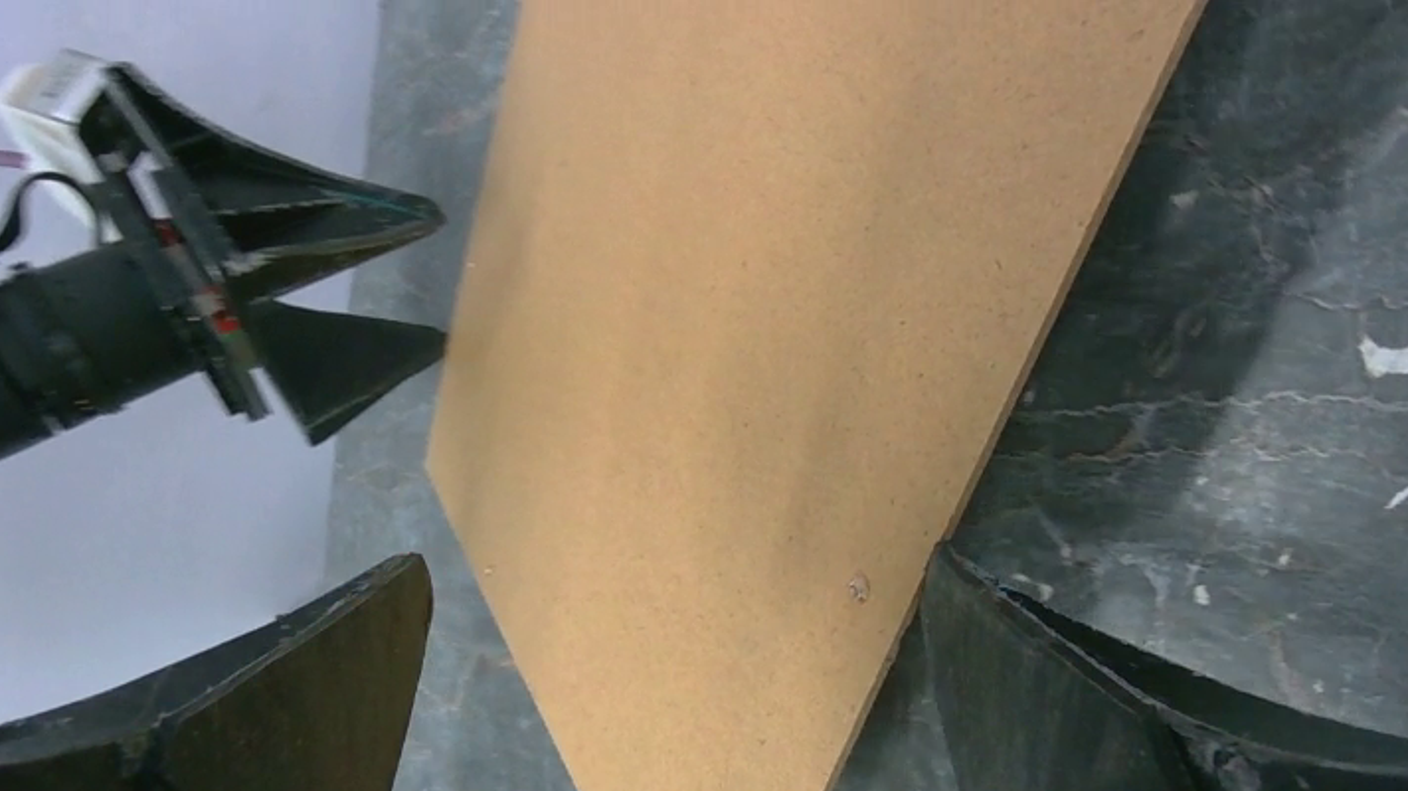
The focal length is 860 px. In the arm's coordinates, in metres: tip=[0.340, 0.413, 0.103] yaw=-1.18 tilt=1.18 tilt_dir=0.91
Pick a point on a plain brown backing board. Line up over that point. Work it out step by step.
Plain brown backing board: at (803, 176)
Where the gripper would land: (850, 561)
Gap right in the image ≈ -0.020 m
Gap up in the image ≈ 0.091 m
Image right, in the arm's axes = (cos(yaw), sin(yaw)) = (cos(-1.18), sin(-1.18)) = (0.381, -0.925)
Image up, in the arm's axes = (-sin(yaw), cos(yaw)) = (0.925, 0.381)
Move = gap right * image right + gap up * image up = -0.020 * (0.381, -0.925) + 0.091 * (0.925, 0.381) = (0.077, 0.053) m
Target = tip + move = (0.340, 0.413) + (0.077, 0.053) = (0.417, 0.466) m
Length of the move = sqrt(0.077^2 + 0.053^2) = 0.093 m
Already lined up (within 0.02 m)? 0.093 >= 0.02, so no
